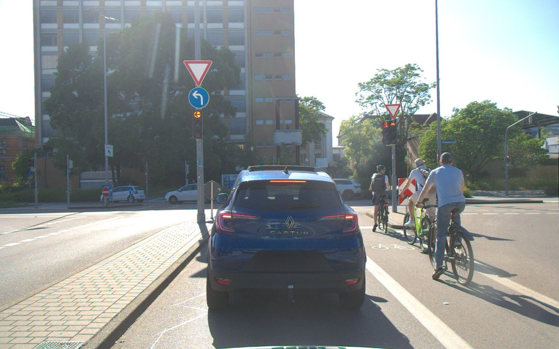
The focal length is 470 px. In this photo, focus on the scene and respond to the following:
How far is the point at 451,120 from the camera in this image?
4448 centimetres

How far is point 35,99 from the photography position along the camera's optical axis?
77441 millimetres

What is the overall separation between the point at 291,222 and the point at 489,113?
42.9 m

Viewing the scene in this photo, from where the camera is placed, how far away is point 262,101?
79.7 m

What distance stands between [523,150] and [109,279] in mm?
51229

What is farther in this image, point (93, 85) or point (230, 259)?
point (93, 85)

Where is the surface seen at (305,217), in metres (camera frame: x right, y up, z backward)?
(0.22, -0.46, -4.86)

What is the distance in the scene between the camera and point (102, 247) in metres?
10.0

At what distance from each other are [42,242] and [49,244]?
41 centimetres

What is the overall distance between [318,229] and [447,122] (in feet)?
146

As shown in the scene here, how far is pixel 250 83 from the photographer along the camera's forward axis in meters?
79.5

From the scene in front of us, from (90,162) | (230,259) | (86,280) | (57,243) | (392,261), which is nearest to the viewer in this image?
(230,259)

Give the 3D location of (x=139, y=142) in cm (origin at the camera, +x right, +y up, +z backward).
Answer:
(-1523, 298, -4946)

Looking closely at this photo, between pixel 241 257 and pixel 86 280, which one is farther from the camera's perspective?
pixel 86 280

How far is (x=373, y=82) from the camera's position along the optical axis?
66.2 m

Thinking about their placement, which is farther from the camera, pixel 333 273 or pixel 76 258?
pixel 76 258

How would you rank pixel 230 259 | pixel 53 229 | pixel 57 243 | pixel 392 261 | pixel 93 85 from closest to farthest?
pixel 230 259, pixel 392 261, pixel 57 243, pixel 53 229, pixel 93 85

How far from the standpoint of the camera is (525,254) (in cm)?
903

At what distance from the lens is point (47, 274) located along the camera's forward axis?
24.2ft

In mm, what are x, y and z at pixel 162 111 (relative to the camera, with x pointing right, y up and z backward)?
(-12926, 6106, -49765)

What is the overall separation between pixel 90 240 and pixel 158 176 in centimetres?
4144

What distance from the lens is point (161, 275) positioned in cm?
656

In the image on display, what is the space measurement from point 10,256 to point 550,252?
10.7 m
